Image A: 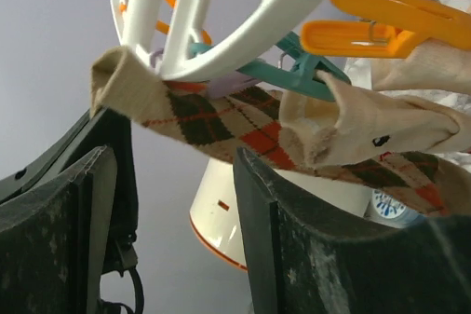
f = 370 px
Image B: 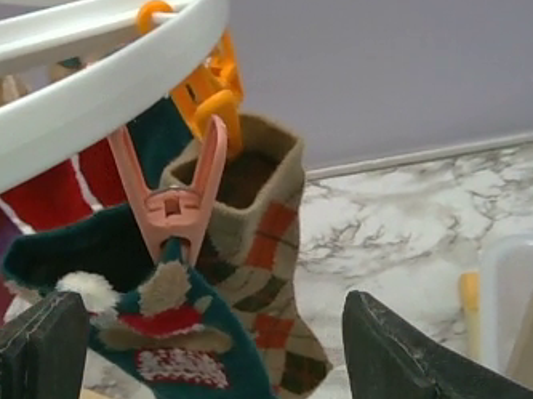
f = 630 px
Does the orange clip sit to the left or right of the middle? left
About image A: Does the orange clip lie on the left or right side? right
